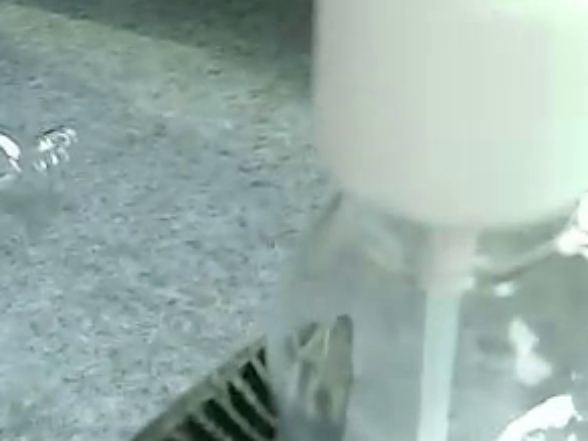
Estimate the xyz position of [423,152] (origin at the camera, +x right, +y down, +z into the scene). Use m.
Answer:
(0.011, -0.006, 0.075)

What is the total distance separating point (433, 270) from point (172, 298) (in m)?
0.26

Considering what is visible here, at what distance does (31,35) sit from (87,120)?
3.86 inches

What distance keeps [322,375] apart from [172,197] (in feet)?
0.97

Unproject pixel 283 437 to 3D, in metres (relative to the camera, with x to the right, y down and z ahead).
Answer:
(-0.001, 0.024, 0.103)

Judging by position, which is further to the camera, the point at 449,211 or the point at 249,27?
the point at 249,27

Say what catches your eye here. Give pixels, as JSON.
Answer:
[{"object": "clear bottle", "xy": [487, 417]}]

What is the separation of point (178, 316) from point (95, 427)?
1.97 inches

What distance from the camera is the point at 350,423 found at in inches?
3.83

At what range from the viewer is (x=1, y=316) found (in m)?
0.34

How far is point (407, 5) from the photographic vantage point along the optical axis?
0.223 ft

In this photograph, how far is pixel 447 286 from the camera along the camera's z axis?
8.7cm

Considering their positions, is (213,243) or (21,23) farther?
(21,23)

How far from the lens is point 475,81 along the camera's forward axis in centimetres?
7.1

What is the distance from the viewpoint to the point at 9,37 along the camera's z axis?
1.663 ft

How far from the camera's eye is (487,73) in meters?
0.07

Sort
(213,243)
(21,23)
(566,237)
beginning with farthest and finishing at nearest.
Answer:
(21,23), (213,243), (566,237)

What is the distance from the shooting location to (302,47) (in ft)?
1.61
